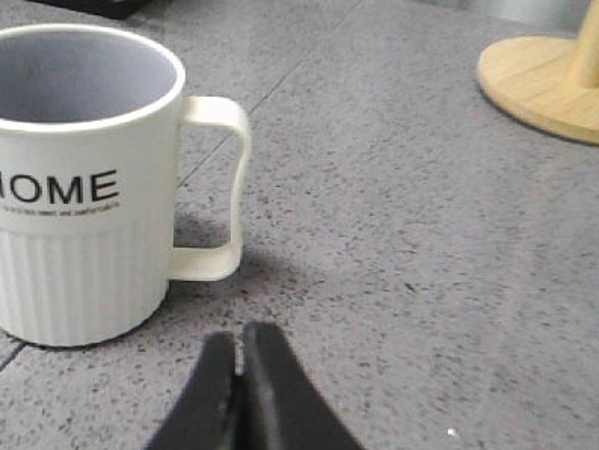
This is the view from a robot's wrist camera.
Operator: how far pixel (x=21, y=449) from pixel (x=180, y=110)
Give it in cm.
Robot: ~11.9 centimeters
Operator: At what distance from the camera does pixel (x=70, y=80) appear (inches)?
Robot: ~10.7 inches
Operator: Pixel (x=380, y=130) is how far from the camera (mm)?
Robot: ~432 millimeters
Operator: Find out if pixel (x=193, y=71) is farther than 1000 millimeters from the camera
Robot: no
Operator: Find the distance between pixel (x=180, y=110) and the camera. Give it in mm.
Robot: ~238 millimeters
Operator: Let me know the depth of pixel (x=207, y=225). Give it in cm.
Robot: ~33.9 centimeters
